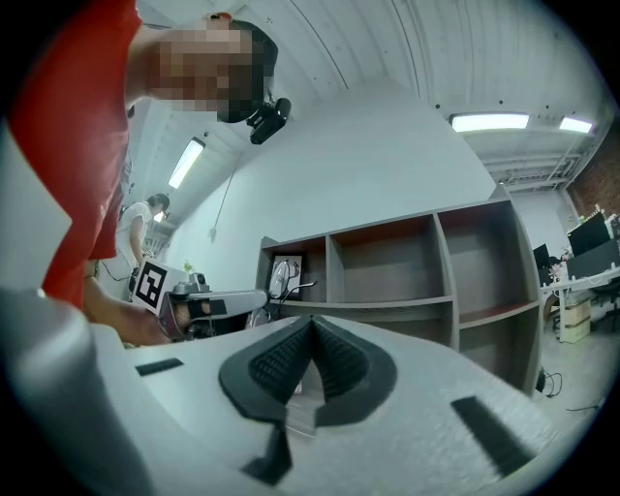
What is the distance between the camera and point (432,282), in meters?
Roughly 0.355 meters from the viewpoint.

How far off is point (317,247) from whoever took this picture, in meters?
I'd estimate 0.560 meters.

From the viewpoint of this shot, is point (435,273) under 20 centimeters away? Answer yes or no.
No

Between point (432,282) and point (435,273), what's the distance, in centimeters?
Somewhere around 3.1 centimeters.

